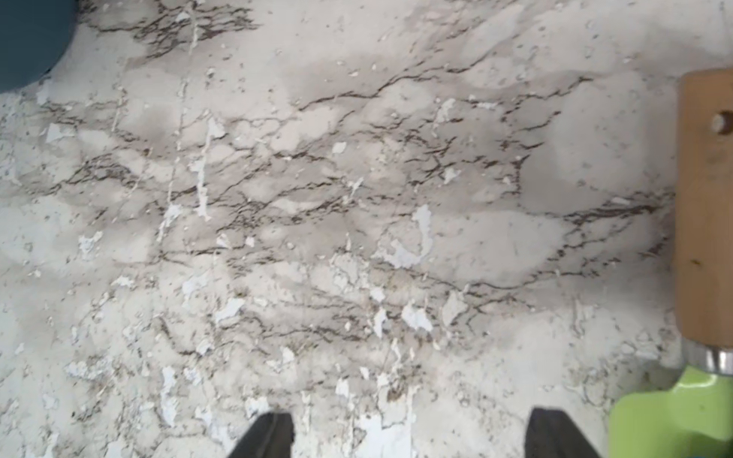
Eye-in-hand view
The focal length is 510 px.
<question>Depth estimate for the surface at x=535, y=202, please.
[a] 0.192m [b] 0.046m [c] 0.023m [d] 0.094m</question>
<answer>[a]</answer>
<question>Does the camera see the surface at x=272, y=306 from a shorter distance than the surface at x=635, y=100?
[a] No [b] Yes</question>
<answer>[a]</answer>
<question>The surface at x=540, y=257 and the surface at x=587, y=420: distance?
[a] 0.028m [b] 0.055m</question>
<answer>[b]</answer>
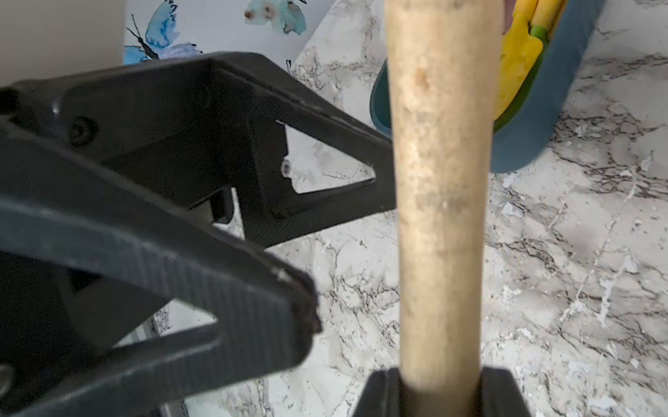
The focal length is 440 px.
<question>Depth estimate for the surface at x=200, y=40, please.
[a] 1.126m [b] 1.910m [c] 0.663m</question>
<answer>[c]</answer>
<question>Does the camera see the surface at x=292, y=44 from a shorter distance than the surface at x=590, y=309?
[a] No [b] Yes</question>
<answer>[a]</answer>
<question>The surface at x=585, y=237 and the surface at x=208, y=162: distance?
[a] 0.149m [b] 0.399m [c] 0.244m [d] 0.653m</question>
<answer>[c]</answer>
